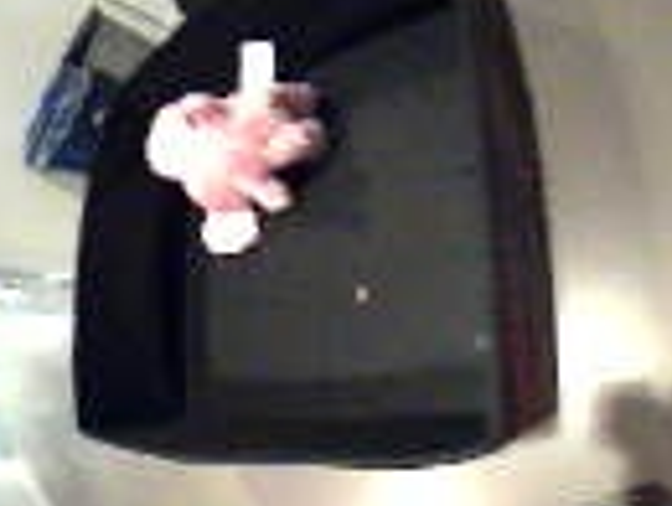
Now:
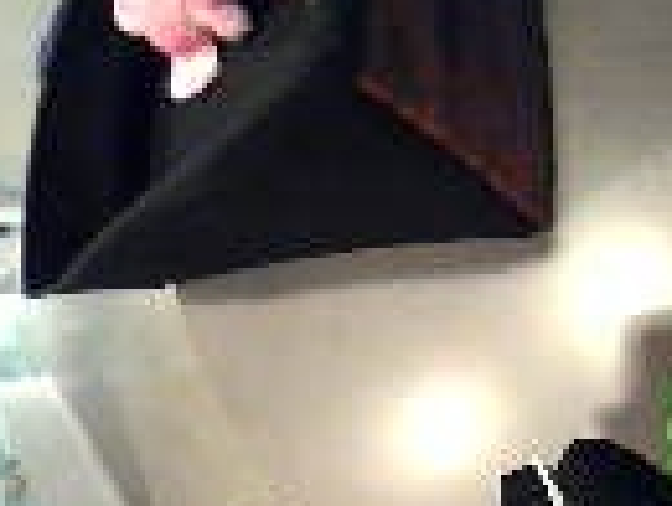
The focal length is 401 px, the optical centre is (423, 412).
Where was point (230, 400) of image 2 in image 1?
out of view
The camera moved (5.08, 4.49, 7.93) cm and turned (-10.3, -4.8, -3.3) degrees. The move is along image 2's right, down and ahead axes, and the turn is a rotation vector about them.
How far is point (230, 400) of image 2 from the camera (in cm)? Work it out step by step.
Same point in image 1: out of view, so can't triangulate
Depth by eye ≈ 31.0 cm
